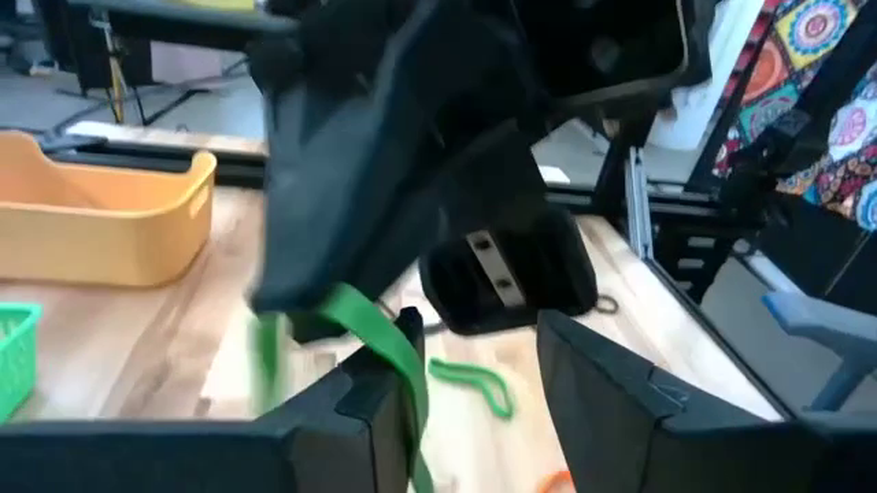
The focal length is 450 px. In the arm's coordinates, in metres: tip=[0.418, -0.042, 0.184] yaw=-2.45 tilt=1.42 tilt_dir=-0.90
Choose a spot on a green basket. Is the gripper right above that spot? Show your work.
Green basket: pixel (19, 315)
Going straight down, the gripper lands: below the picture
Error right in the picture ≈ -0.245 m
Error up in the picture ≈ 0.124 m
Picture right, in the arm's axes = (cos(yaw), sin(yaw)) = (cos(-2.45), sin(-2.45)) = (-0.770, -0.638)
Picture up, in the arm's axes = (-sin(yaw), cos(yaw)) = (0.638, -0.770)
Move = error right · picture right + error up · picture up = -0.245 · (-0.770, -0.638) + 0.124 · (0.638, -0.770) = (0.268, 0.061) m
New position = tip + move = (0.418, -0.042) + (0.268, 0.061) = (0.686, 0.019) m
Length of the move = √(0.268² + 0.061²) = 0.275 m
Lined up (within 0.02 m)? 0.275 ≥ 0.02, so no
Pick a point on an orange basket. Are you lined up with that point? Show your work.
Orange basket: pixel (102, 225)
Going straight down, the gripper lands: below the picture
Error right in the picture ≈ -0.249 m
Error up in the picture ≈ 0.206 m
Picture right, in the arm's axes = (cos(yaw), sin(yaw)) = (cos(-2.45), sin(-2.45)) = (-0.770, -0.638)
Picture up, in the arm's axes = (-sin(yaw), cos(yaw)) = (0.638, -0.770)
Move = error right · picture right + error up · picture up = -0.249 · (-0.770, -0.638) + 0.206 · (0.638, -0.770) = (0.323, 0.000) m
New position = tip + move = (0.418, -0.042) + (0.323, 0.000) = (0.741, -0.042) m
Length of the move = √(0.323² + 0.000²) = 0.323 m
Lined up (within 0.02 m)? 0.323 ≥ 0.02, so no
